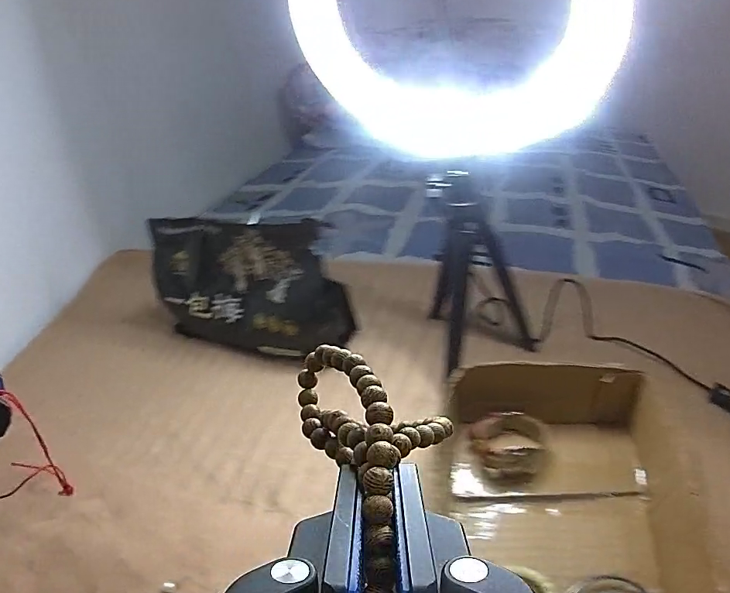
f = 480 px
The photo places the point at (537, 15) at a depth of 27.2 cm.
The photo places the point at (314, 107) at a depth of 115.7 cm.
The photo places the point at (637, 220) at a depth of 75.2 cm.
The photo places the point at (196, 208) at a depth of 96.4 cm.
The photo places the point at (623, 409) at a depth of 35.6 cm.
